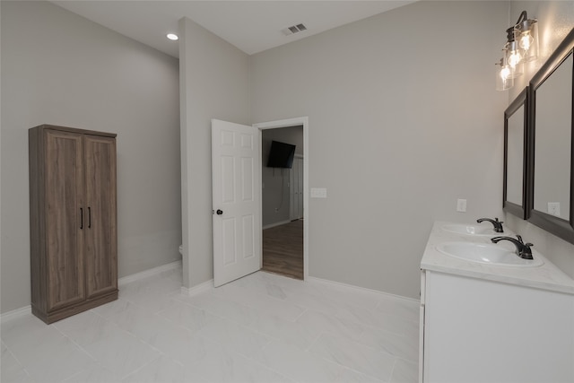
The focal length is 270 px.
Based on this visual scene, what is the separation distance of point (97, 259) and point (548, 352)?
3.40 meters

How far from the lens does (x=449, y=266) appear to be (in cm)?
132

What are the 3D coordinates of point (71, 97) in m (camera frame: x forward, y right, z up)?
(2.88, -2.26, 0.99)

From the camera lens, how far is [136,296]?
3018mm

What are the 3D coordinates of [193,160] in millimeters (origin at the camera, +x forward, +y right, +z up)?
(3111, -1060, 355)

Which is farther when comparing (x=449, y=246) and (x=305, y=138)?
(x=305, y=138)

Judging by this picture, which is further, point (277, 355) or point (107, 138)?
point (107, 138)

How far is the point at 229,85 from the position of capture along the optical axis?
357cm

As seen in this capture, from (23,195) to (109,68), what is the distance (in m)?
1.66

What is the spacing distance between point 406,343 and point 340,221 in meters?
1.43

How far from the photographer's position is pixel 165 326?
2404 millimetres

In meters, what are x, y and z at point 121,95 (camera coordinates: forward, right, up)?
(3.32, -2.00, 1.16)

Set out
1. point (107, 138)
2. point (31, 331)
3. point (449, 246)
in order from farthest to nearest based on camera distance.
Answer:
point (107, 138), point (31, 331), point (449, 246)

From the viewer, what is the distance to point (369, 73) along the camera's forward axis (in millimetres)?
3053

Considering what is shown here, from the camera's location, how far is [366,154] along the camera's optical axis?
309 centimetres

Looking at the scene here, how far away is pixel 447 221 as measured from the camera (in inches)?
105

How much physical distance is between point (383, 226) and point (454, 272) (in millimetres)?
1731

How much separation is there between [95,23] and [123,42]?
31cm

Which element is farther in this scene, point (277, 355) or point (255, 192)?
point (255, 192)

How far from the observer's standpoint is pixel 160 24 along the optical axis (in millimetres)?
3102

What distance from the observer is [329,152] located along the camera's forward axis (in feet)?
10.9

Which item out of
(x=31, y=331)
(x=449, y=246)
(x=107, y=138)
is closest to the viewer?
(x=449, y=246)

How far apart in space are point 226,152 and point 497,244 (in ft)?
9.05
